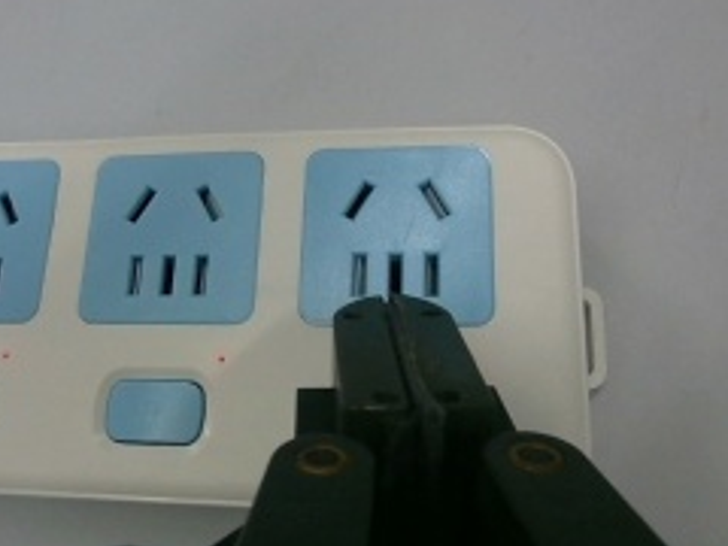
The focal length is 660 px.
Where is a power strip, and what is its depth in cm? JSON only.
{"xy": [159, 307], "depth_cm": 12.1}
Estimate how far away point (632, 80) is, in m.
0.155
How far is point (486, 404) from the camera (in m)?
0.077
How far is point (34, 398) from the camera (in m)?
0.121
